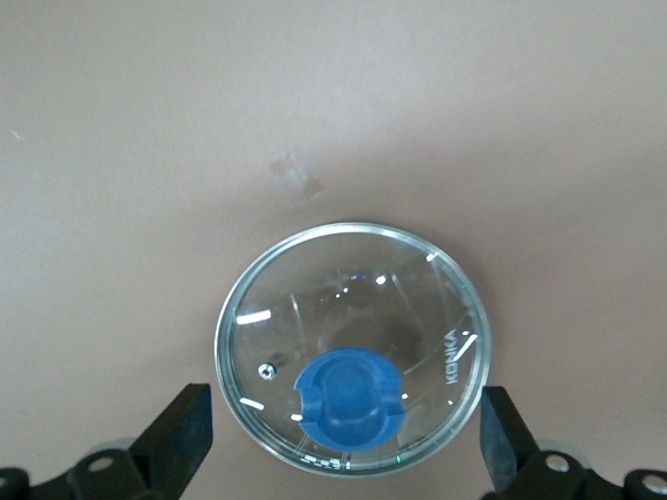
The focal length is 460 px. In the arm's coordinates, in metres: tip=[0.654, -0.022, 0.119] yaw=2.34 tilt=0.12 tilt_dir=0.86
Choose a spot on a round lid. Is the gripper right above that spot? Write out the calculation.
Round lid: at (393, 308)
Spot straight below the gripper: (358, 279)
Error right in the image: about 0.022 m
Error up in the image: about -0.019 m
Image right, in the arm's axes = (cos(yaw), sin(yaw)) = (cos(2.34), sin(2.34)) = (-0.696, 0.718)
Image up, in the arm's axes = (-sin(yaw), cos(yaw)) = (-0.718, -0.696)
Move = error right * image right + error up * image up = 0.022 * (-0.696, 0.718) + (-0.019) * (-0.718, -0.696) = (-0.002, 0.029) m
New position = tip + move = (0.654, -0.022) + (-0.002, 0.029) = (0.652, 0.007) m
Distance to move = sqrt((-0.002)^2 + 0.029^2) = 0.029 m
Lined up (within 0.02 m)? 0.029 >= 0.02, so no
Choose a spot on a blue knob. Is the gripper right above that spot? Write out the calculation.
Blue knob: at (348, 387)
Spot straight below the gripper: (358, 279)
Error right in the image: about -0.005 m
Error up in the image: about -0.043 m
Image right, in the arm's axes = (cos(yaw), sin(yaw)) = (cos(2.34), sin(2.34)) = (-0.696, 0.718)
Image up, in the arm's axes = (-sin(yaw), cos(yaw)) = (-0.718, -0.696)
Move = error right * image right + error up * image up = -0.005 * (-0.696, 0.718) + (-0.043) * (-0.718, -0.696) = (0.034, 0.026) m
New position = tip + move = (0.654, -0.022) + (0.034, 0.026) = (0.688, 0.004) m
Distance to move = sqrt(0.034^2 + 0.026^2) = 0.043 m
Lined up (within 0.02 m)? 0.043 >= 0.02, so no
